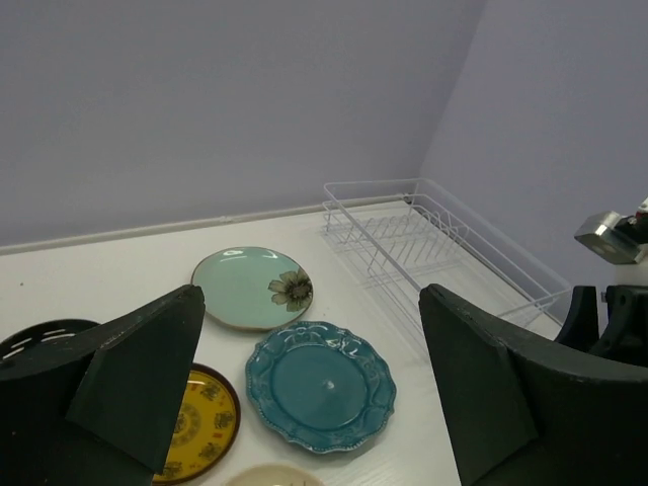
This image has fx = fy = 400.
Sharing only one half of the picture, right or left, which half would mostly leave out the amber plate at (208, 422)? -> Right.
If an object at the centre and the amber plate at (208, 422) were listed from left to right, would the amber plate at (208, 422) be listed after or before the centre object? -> Before.
